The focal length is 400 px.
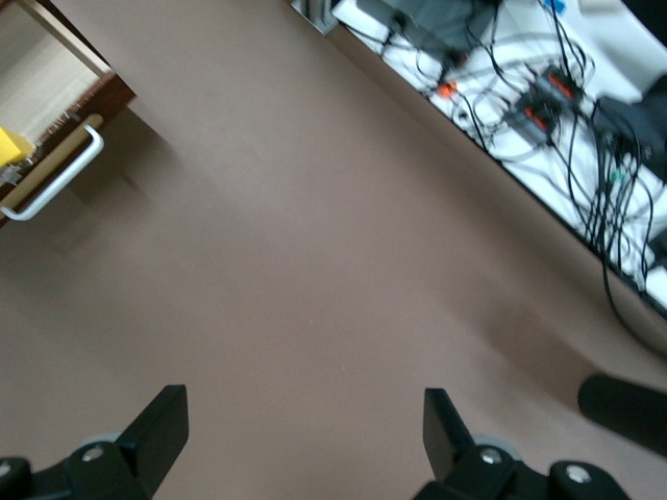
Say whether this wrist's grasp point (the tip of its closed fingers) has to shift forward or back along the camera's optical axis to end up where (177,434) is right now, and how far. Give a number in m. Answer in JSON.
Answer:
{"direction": "back", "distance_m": 0.021}

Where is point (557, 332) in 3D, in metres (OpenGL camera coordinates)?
(0.409, -0.150, -0.741)

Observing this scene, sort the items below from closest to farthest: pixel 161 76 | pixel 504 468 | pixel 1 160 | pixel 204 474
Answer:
pixel 504 468 < pixel 1 160 < pixel 204 474 < pixel 161 76

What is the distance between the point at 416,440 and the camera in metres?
0.711

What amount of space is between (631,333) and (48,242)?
1.069 meters

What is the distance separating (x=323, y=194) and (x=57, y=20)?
0.458 meters

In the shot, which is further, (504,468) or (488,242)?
(488,242)

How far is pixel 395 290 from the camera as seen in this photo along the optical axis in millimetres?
728

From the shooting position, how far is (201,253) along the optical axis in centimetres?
71.1

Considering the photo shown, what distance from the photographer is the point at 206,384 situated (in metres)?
0.695

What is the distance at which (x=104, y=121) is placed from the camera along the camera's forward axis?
59.9 centimetres

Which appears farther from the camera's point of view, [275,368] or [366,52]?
[366,52]

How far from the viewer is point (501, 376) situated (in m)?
0.729

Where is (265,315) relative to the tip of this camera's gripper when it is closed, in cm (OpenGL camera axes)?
(-11.4, -5.2, -54.6)

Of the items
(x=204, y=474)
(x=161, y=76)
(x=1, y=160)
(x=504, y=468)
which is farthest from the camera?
(x=161, y=76)

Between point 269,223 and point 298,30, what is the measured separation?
368 mm

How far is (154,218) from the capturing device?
71.0 cm

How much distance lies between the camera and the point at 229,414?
69.4 centimetres

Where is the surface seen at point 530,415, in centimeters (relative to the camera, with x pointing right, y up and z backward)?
(35.4, -29.7, -72.7)

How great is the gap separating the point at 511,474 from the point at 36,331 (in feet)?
2.663

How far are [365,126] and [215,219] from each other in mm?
322

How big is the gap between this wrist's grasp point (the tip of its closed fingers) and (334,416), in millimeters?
588

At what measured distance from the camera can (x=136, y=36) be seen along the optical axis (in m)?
0.731

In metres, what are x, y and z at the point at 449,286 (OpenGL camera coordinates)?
(0.207, -0.064, -0.735)

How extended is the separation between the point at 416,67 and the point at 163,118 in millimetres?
474

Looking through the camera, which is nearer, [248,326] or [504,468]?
[504,468]

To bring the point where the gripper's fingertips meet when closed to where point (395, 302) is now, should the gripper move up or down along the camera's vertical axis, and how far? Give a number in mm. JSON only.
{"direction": "down", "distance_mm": 32}
